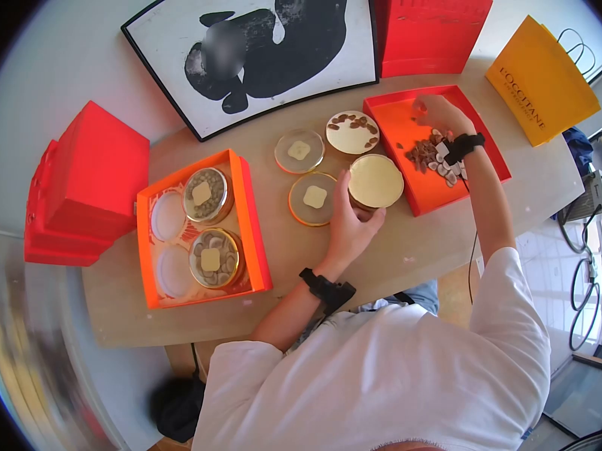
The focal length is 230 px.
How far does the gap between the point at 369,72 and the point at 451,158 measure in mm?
299

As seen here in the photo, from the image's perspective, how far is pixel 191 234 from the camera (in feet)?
1.484

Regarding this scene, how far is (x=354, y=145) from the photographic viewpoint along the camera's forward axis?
0.446 m

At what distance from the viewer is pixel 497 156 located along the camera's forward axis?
0.385 metres

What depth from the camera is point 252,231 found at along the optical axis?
0.438m

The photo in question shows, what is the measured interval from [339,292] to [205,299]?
268 mm

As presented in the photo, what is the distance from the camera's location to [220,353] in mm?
344

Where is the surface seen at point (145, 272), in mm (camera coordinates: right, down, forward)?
(-353, 102, 428)

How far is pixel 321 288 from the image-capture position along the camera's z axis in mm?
391

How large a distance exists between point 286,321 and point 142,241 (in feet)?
1.212

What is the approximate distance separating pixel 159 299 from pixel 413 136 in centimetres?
69.2

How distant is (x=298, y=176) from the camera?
1.623ft

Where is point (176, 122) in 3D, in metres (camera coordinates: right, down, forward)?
(-0.382, -0.313, 0.581)

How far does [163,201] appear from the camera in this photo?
0.490m

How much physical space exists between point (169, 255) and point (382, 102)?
23.61 inches

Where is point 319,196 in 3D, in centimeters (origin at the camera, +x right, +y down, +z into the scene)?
(3.5, -5.8, 45.4)

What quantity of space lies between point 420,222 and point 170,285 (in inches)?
21.87

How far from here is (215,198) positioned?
42.8 cm

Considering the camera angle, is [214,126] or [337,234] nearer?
[337,234]
